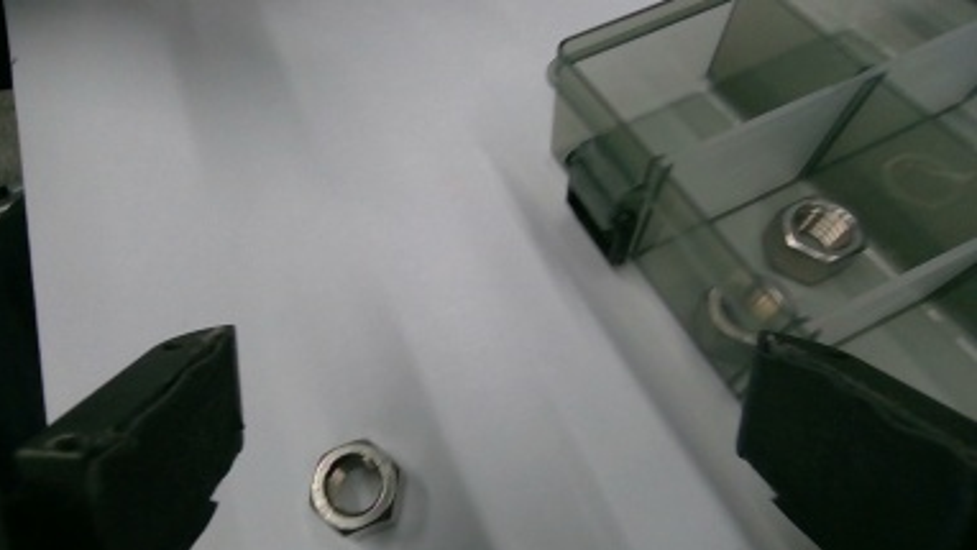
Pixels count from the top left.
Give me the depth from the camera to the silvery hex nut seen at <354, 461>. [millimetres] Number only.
144
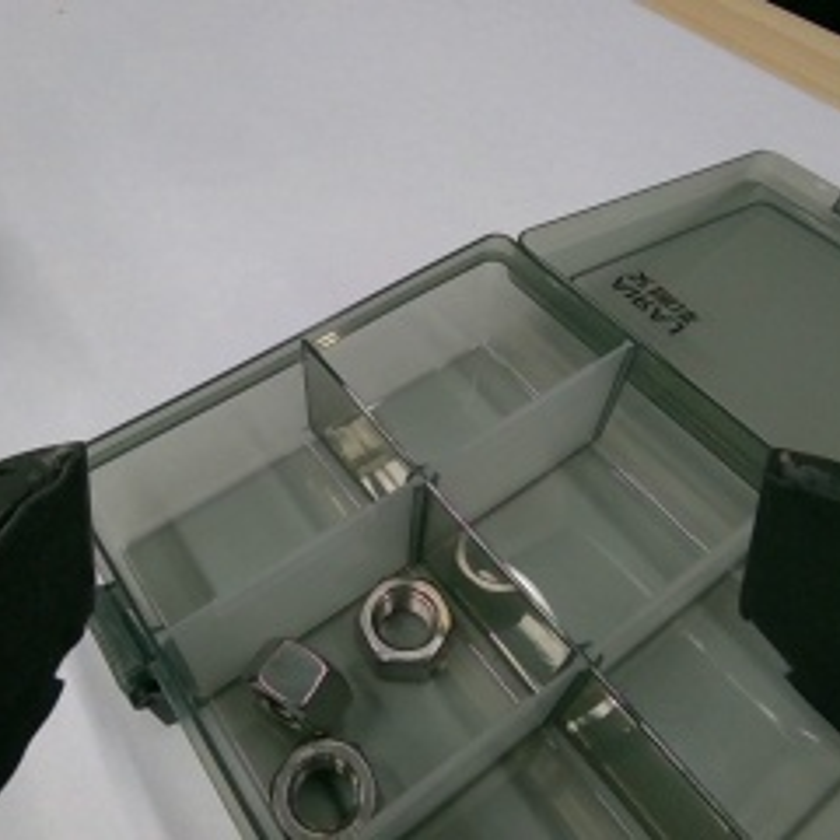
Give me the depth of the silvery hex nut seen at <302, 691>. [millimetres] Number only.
160
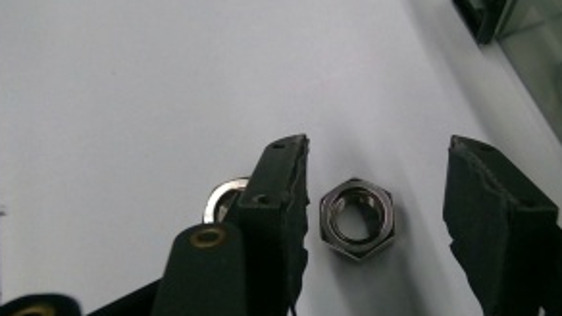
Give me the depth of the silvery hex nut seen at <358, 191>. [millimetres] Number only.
120
